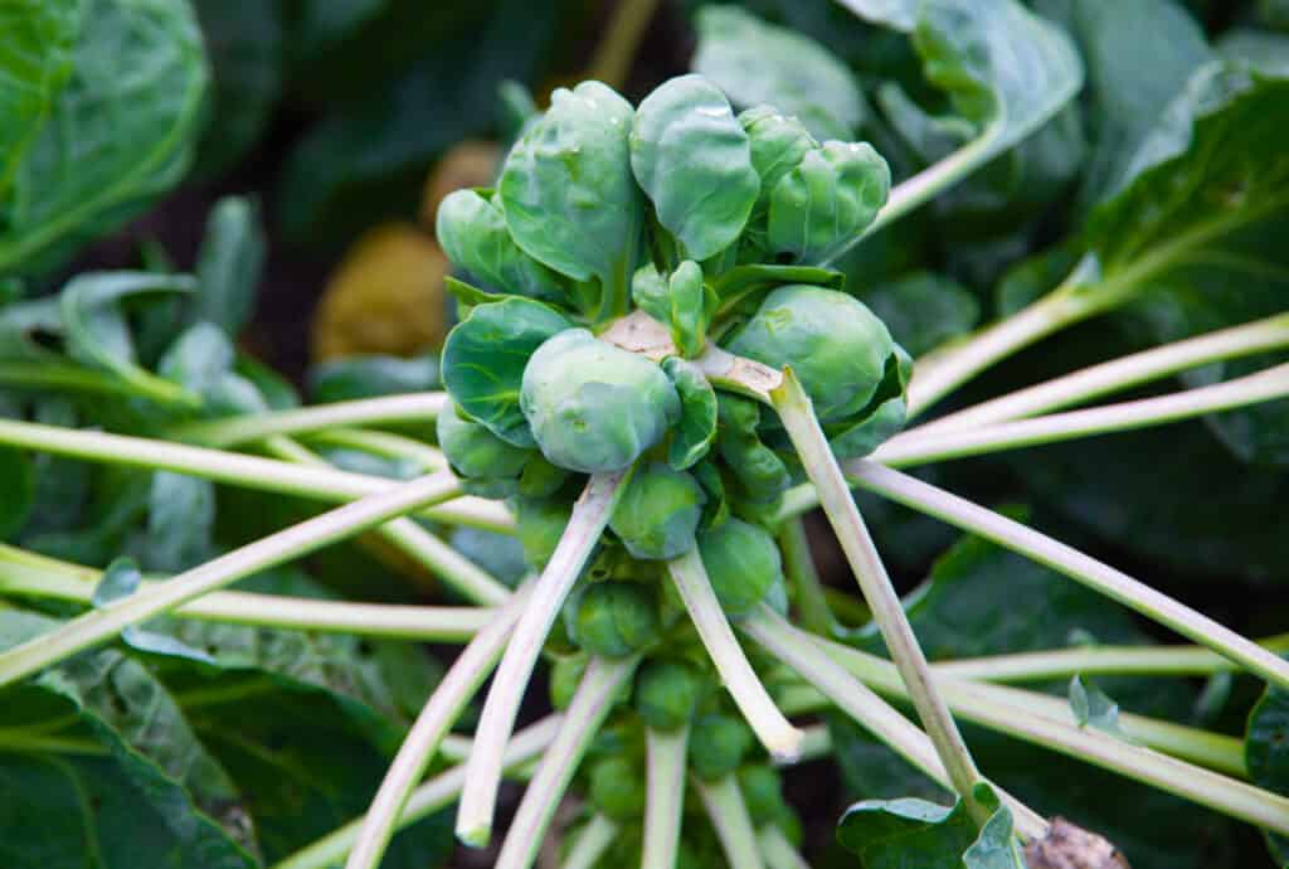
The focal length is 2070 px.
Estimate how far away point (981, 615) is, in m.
0.745
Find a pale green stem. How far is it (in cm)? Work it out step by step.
Location: (875, 590)
Edges: (787, 373), (983, 821)
Apparent span = sqrt((983 - 787)**2 + (821 - 373)**2) = 489 px
Real span ~ 12.3 cm
Depth = focal length * real span / apparent span = 2070 * 12.3 / 489 = 52.1 cm
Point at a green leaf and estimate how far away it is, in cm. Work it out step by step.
Location: (578, 187)
Edges: (570, 92), (583, 280)
Apparent span = sqrt((583 - 570)**2 + (280 - 92)**2) = 188 px
Real span ~ 5.1 cm
Depth = focal length * real span / apparent span = 2070 * 5.1 / 188 = 56.2 cm
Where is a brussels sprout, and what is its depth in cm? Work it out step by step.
Location: (820, 345)
Edges: (757, 311), (881, 379)
Apparent span = sqrt((881 - 757)**2 + (379 - 311)**2) = 141 px
Real span ~ 3.8 cm
Depth = focal length * real span / apparent span = 2070 * 3.8 / 141 = 55.8 cm
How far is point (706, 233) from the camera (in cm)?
55.1
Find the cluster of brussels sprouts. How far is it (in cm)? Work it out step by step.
Location: (658, 416)
Edges: (633, 817), (664, 86)
Apparent span = sqrt((664 - 633)**2 + (817 - 86)**2) = 732 px
Real span ~ 19.9 cm
Depth = focal length * real span / apparent span = 2070 * 19.9 / 732 = 56.3 cm
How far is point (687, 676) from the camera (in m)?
0.628
